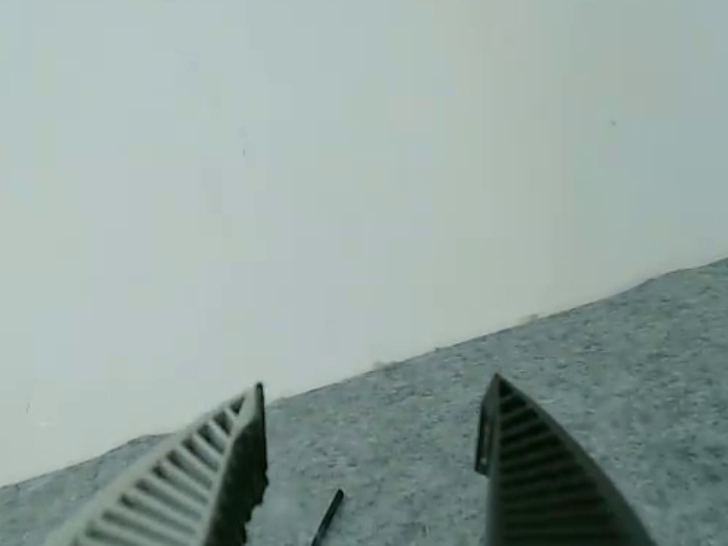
I'm checking: the spot at 414,229 further than 94 centimeters from the camera? (yes/no) Answer: No.
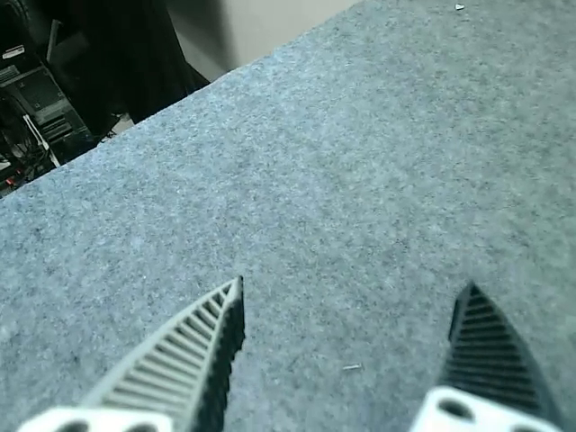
I'm checking: the spot at 546,161 further than 10 centimeters from the camera? (yes/no) Answer: Yes.
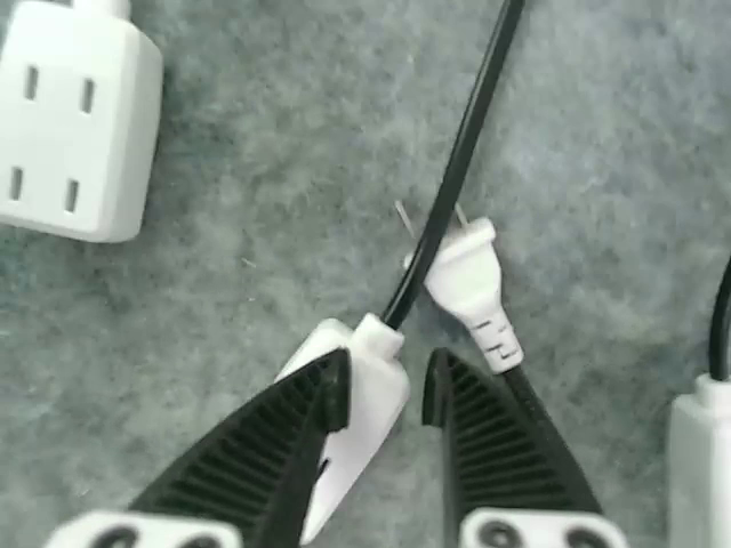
I'm checking: the spot at 610,329 further than 10 centimeters from the camera? (yes/no) Answer: Yes.
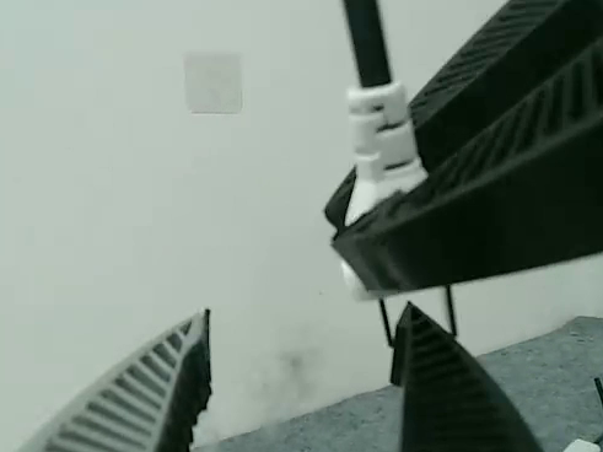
I'm checking: the spot at 393,7 further than 120 centimeters from the camera? (yes/no) Answer: No.
